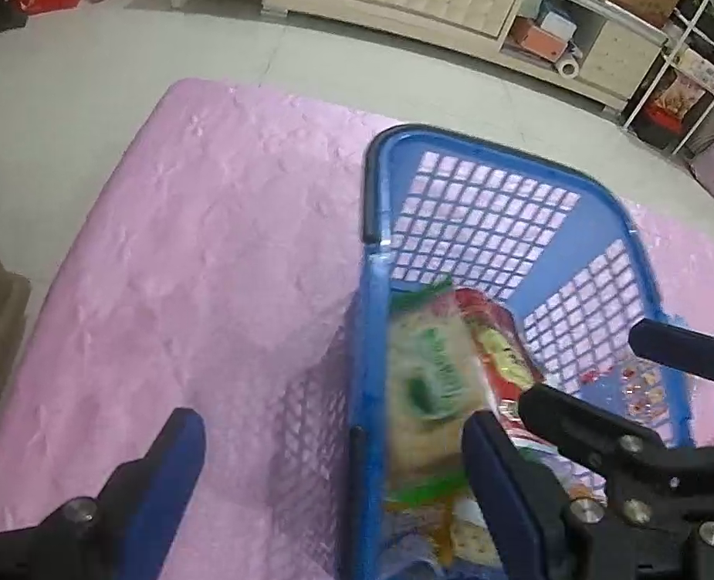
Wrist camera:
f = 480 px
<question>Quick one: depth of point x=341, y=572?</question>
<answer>About 0.131m</answer>
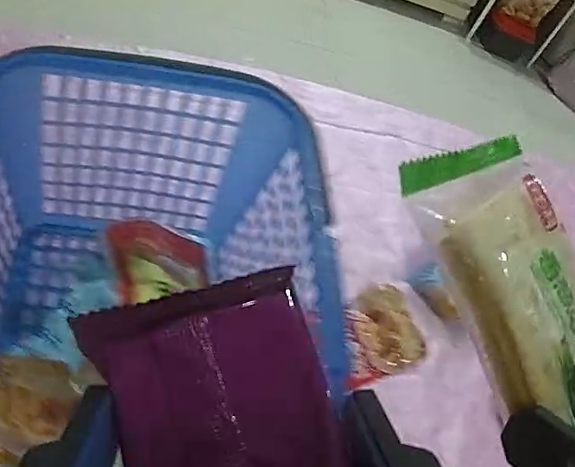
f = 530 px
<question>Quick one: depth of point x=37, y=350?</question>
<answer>About 0.249m</answer>
